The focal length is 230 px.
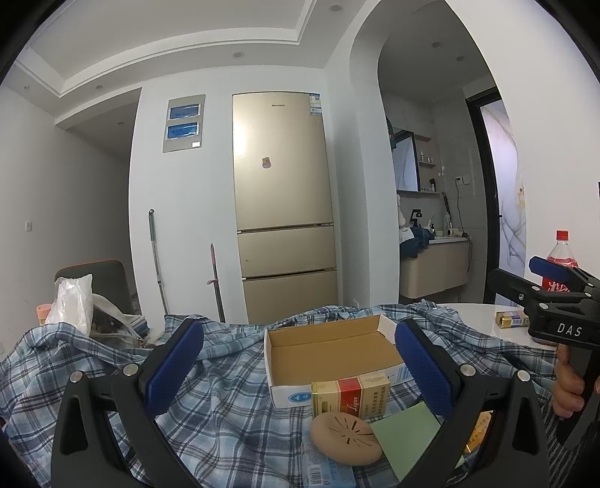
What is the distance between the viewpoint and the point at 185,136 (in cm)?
147.8

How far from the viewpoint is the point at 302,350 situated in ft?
1.319

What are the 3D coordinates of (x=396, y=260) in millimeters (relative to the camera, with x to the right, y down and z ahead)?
(651, 49, 1454)

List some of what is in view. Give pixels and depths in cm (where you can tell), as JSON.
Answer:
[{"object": "chair", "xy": [98, 278]}, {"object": "red-and-gold pack", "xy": [351, 396], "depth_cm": 21.3}, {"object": "white plastic bag", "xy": [73, 300]}, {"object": "white table", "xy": [476, 315], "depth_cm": 43.1}, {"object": "tan round puff", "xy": [345, 437], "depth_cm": 16.4}, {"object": "blue plaid shirt", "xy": [225, 405], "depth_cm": 24.7}]

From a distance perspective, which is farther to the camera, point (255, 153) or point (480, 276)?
point (480, 276)

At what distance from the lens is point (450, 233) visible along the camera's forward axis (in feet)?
5.783

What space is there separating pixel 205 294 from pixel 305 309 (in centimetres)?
82.9

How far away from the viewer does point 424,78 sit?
1.442 m

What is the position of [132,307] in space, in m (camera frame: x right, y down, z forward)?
(-0.733, 0.237, 0.794)

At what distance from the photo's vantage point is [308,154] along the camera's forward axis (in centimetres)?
119.1

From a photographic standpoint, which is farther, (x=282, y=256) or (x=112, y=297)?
(x=282, y=256)

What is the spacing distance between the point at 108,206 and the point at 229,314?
2565 mm

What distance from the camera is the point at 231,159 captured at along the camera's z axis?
5.188 feet

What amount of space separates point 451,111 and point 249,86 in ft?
6.420

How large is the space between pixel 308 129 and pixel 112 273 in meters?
1.215

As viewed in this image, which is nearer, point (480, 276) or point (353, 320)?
point (353, 320)

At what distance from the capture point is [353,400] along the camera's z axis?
0.214 meters

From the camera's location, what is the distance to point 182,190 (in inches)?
60.08
